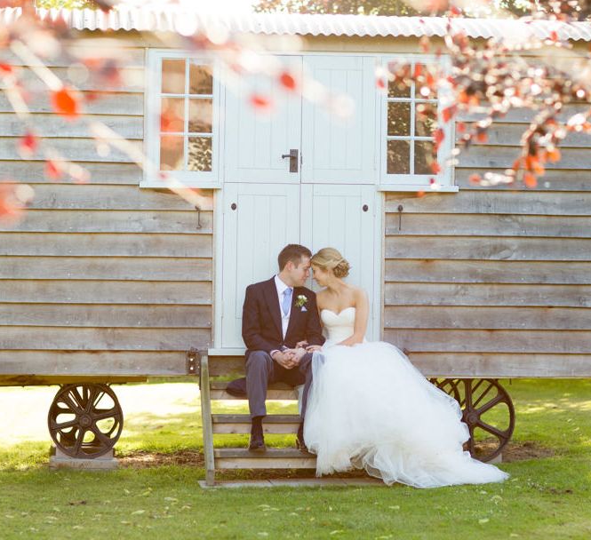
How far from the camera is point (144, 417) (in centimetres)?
1293

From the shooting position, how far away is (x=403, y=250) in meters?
8.19

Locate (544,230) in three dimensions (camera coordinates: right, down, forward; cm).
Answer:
(211, -34, 828)

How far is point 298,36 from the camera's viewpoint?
320 inches

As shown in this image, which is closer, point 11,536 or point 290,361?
point 11,536

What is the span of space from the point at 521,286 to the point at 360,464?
213cm

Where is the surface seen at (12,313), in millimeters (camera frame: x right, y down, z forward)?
(-2300, 358, 7934)

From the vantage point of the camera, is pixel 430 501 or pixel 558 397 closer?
pixel 430 501

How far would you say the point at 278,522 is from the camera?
6004mm

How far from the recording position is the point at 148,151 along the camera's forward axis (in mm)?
8021

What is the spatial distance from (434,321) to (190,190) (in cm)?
231

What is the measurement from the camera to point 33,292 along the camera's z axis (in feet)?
26.1

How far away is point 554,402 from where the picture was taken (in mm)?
14067

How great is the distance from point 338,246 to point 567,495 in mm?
2680

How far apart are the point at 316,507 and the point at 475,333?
2476mm

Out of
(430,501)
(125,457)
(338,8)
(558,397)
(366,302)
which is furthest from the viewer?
(338,8)

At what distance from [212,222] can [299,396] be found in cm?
161

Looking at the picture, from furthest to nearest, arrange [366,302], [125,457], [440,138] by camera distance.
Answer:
[125,457] → [366,302] → [440,138]

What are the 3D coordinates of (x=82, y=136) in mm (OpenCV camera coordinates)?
(-1762, -1105, 8052)

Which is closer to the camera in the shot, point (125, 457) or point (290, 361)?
point (290, 361)

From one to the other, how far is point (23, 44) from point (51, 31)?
236mm

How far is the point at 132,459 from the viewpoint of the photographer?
937cm

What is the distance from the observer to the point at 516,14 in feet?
59.7
